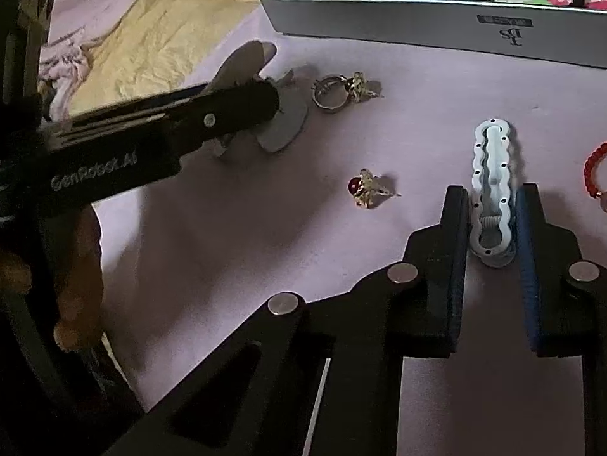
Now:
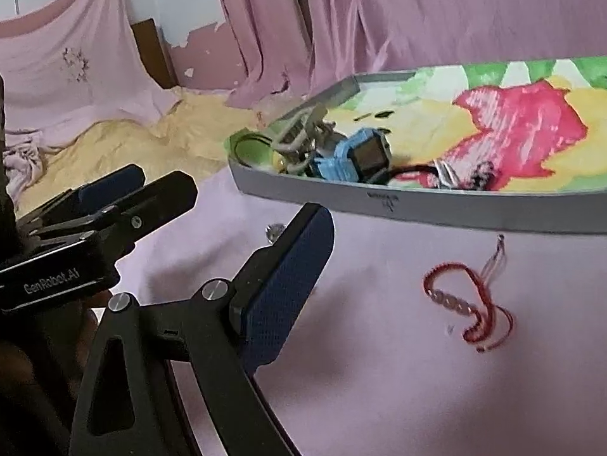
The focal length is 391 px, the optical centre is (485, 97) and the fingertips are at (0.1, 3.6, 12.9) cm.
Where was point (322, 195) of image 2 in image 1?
[400, 23]
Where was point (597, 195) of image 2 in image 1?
out of view
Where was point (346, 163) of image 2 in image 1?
out of view
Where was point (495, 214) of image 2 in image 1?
out of view
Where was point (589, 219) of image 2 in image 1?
out of view
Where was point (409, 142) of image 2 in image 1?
out of view
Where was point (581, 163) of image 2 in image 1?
out of view
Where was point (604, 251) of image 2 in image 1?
out of view
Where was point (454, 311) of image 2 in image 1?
out of view
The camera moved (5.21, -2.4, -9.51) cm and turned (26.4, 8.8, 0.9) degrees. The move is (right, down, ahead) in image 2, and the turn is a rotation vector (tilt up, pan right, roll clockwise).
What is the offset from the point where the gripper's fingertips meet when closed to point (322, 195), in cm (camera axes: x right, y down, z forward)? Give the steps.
Same point in image 1: (400, 23)
Lens distortion: too large to triangulate
Depth by eye: about 26.9 cm
Right of the camera: about -12.2 cm
Down from the camera: about 7.3 cm
From the fingertips = (right, down, depth) - fingertips = (-12.2, 7.3, 26.9) - (0.1, 3.6, 12.9) = (-12.3, 3.7, 14.0) cm
Between the fingers? no
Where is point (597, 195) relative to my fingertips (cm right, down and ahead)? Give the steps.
Same point in image 1: out of view, so can't triangulate
Depth by eye: about 21.3 cm
Right of the camera: about 6.5 cm
Down from the camera: about 5.6 cm
From the fingertips = (right, down, depth) - fingertips = (6.5, 5.6, 21.3) - (0.1, 3.6, 12.9) = (6.4, 2.0, 8.4) cm
Between the fingers? no
